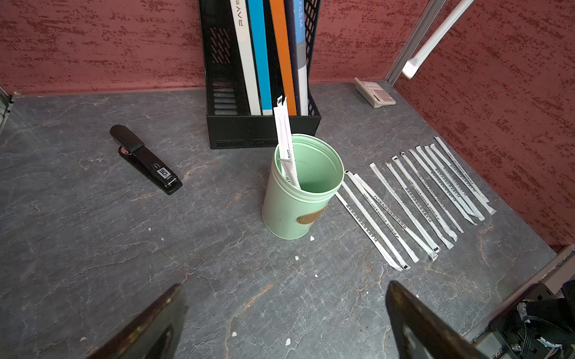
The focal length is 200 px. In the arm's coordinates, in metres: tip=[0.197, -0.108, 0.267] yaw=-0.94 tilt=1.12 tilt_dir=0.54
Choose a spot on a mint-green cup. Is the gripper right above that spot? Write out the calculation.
Mint-green cup: at (292, 207)
Where the gripper would land: (250, 323)
Gap right in the image: about 0.039 m
Gap up in the image: about 0.125 m
Image right, in the arm's axes = (cos(yaw), sin(yaw)) = (cos(-0.94), sin(-0.94)) = (0.590, -0.808)
Image up, in the arm's axes = (-sin(yaw), cos(yaw)) = (0.808, 0.590)
Move = gap right * image right + gap up * image up = 0.039 * (0.590, -0.808) + 0.125 * (0.808, 0.590) = (0.124, 0.042) m
Target = tip + move = (0.197, -0.108) + (0.124, 0.042) = (0.321, -0.066) m
Length of the move = sqrt(0.124^2 + 0.042^2) = 0.131 m
Lined up (within 0.02 m)? 0.131 >= 0.02, so no
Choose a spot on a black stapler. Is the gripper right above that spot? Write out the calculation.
Black stapler: at (132, 150)
Where the gripper would land: (250, 323)
Gap right in the image: about -0.237 m
Gap up in the image: about 0.236 m
Image right, in the arm's axes = (cos(yaw), sin(yaw)) = (cos(-0.94), sin(-0.94)) = (0.590, -0.808)
Image up, in the arm's axes = (-sin(yaw), cos(yaw)) = (0.808, 0.590)
Move = gap right * image right + gap up * image up = -0.237 * (0.590, -0.808) + 0.236 * (0.808, 0.590) = (0.051, 0.331) m
Target = tip + move = (0.197, -0.108) + (0.051, 0.331) = (0.248, 0.223) m
Length of the move = sqrt(0.051^2 + 0.331^2) = 0.335 m
Lined up (within 0.02 m)? 0.335 >= 0.02, so no
